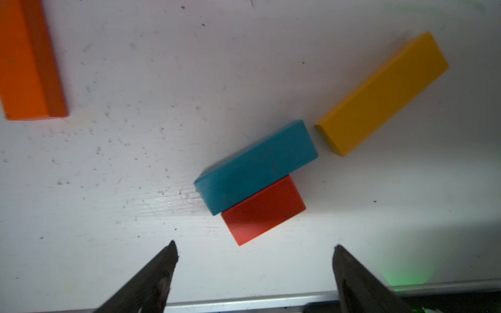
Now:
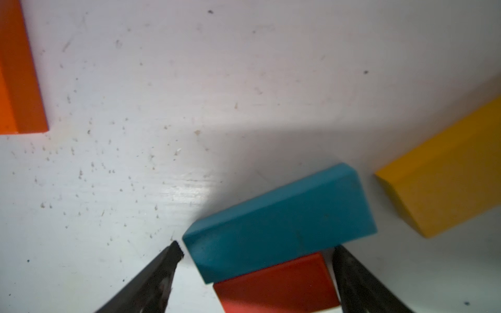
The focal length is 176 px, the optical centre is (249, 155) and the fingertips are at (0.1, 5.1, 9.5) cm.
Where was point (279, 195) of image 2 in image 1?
[258, 143]
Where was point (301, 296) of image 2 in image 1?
[281, 208]
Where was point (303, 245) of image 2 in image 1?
[276, 172]
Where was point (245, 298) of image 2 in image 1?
[244, 218]
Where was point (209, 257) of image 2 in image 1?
[215, 193]
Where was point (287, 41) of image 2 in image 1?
[253, 43]
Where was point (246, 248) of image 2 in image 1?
[239, 181]
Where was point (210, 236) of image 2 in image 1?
[214, 178]
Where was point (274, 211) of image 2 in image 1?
[255, 152]
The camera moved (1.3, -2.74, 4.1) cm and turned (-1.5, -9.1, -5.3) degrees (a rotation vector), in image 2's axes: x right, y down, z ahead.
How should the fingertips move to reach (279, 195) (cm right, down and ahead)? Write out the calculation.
In image 1: (258, 143)
Lens distortion: small, but non-square pixels can throw off triangulation
Depth ≈ 8.3 cm
Right of the camera = (x − centre x) × depth / focal length = (279 − 249) × 8.3 / 176 = 1.4 cm
Down from the camera = (y − centre y) × depth / focal length = (195 − 155) × 8.3 / 176 = 1.9 cm
From the fingertips = (right, down, depth) − fingertips = (1.4, 1.9, 8.3) − (0.1, 5.1, 9.5) = (1.3, -3.2, -1.2) cm
Between the fingers? no
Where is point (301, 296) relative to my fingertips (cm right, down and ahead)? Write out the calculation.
In image 1: (281, 208)
Lens distortion: small
Corrected for the turn = (281, 208) rotated by (1.5, 9.1, 5.3) degrees = (305, 209)
Disparity in y = 209 − 296 = -87 px
Pixels from centre = 209 − 155 = 54 px
Depth = (focal length × move down − pixels from centre × move ahead) / disparity = (176 × (-2.74) − 54 × 4.1) / (-87) = (-482.24 − 221.4) / (-87) = -703.64 / (-87) = 8.1 cm
Right of the camera ≈ 2.4 cm
Down from the camera ≈ 6.1 cm
From the fingertips = (right, down, depth) − fingertips = (2.4, 6.1, 8.1) − (0.1, 5.1, 9.5) = (2.3, 1.0, -1.4) cm
Between the fingers? maybe
